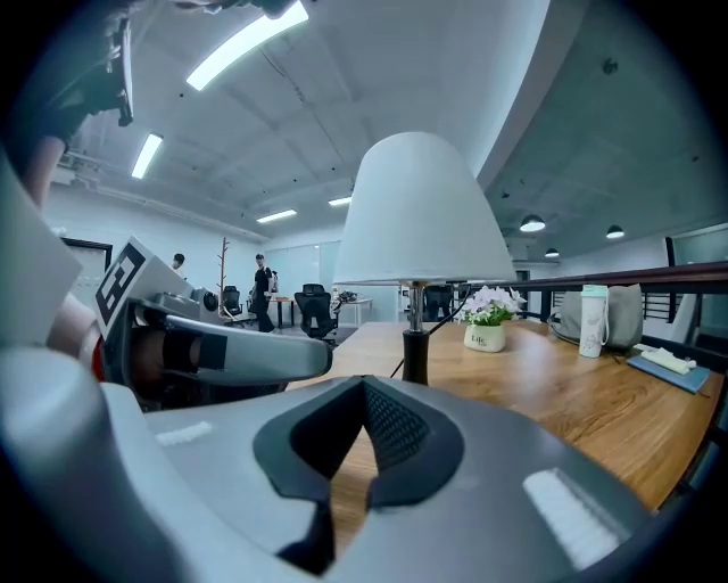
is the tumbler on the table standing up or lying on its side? it's standing upright.
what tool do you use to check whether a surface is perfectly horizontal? a spirit level
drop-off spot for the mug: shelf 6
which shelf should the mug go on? shelf 6
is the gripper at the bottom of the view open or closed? at least partly open
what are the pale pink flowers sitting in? a small white pot
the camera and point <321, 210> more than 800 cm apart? No
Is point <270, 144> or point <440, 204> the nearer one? Point <440, 204>
